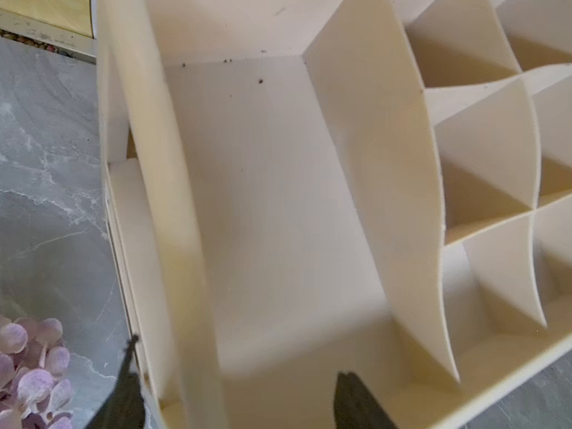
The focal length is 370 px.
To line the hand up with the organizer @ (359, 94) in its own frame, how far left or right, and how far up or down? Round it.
right: 2 inches / up: 2 inches
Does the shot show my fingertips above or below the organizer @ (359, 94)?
below
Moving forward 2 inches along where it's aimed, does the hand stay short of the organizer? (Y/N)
Y
